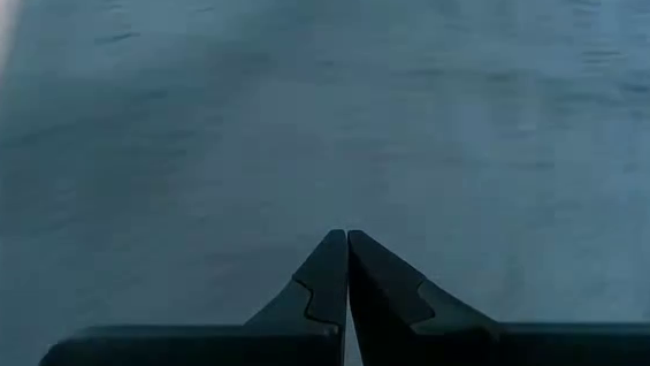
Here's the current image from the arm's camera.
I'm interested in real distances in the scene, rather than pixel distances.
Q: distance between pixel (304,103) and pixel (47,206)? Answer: They're about 93 mm apart.
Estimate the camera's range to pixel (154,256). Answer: 120 mm or so.
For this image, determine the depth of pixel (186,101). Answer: The camera is 134 mm from pixel (186,101).
